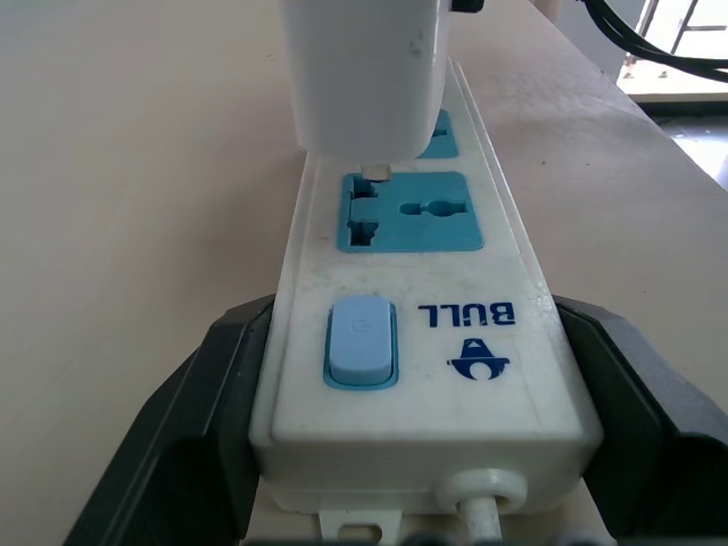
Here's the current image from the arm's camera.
| d(the white charger at (364, 69), the switch at (361, 342)) | 45 mm |
| the white charger at (364, 69) depth (from camera) | 69 mm |
| the switch at (361, 342) range from camera | 80 mm |
| depth offset the point at (677, 160) relative to the point at (300, 55) | 121 mm |
